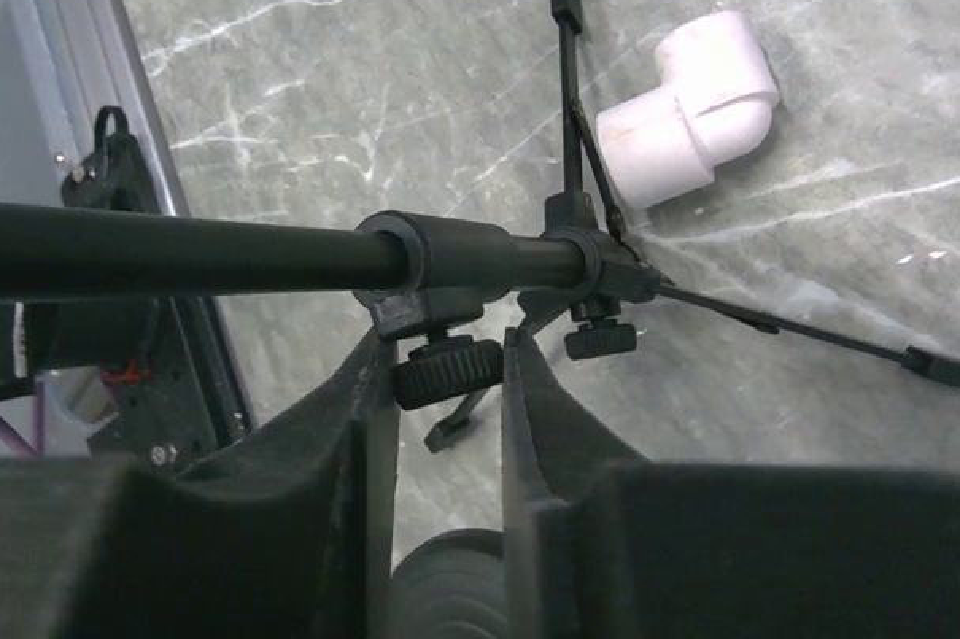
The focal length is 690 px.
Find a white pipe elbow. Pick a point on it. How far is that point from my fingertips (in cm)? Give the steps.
Where the fingertips would meet: at (454, 341), depth ≈ 14.9 cm
White pipe elbow: at (695, 123), depth ≈ 22.3 cm
Ahead = object depth − fingertip depth = 22.3 − 14.9 = 7.4 cm
Right of the fingertips ≈ 7.5 cm
Down from the fingertips ≈ -6.1 cm
Straight-line distance = √(ahead² + right² + down²) = √(7.4² + 7.5² + (-6.1)²) = 12.2 cm
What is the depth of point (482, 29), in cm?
29.8
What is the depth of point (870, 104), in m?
0.227
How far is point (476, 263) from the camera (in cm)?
13.1
